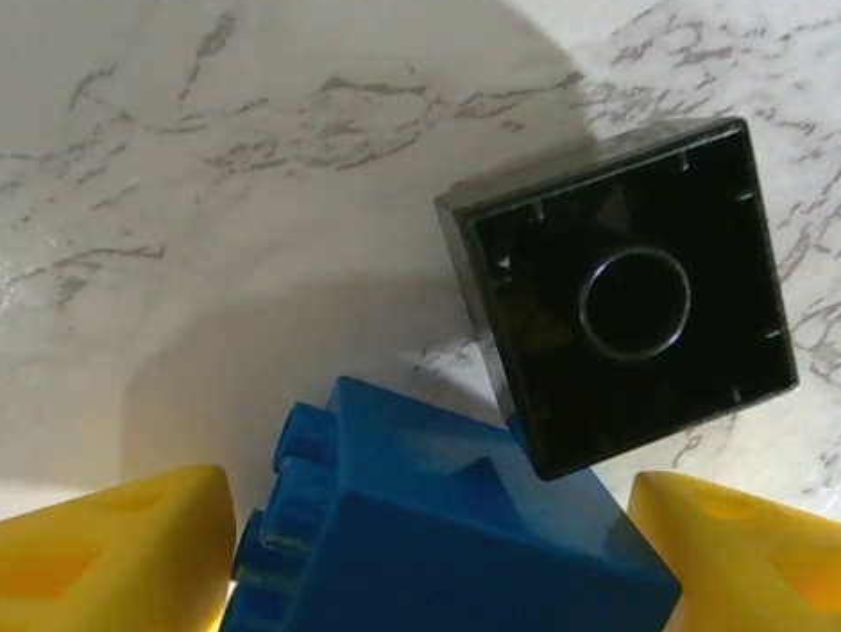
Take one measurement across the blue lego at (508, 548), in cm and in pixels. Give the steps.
True size ≈ 3.9 cm
Opposite edges: (283, 548), (650, 548)
Size in pixels = 650 - 283 = 367 px
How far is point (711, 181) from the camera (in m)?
0.073
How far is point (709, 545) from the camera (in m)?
0.071
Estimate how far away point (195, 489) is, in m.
0.083
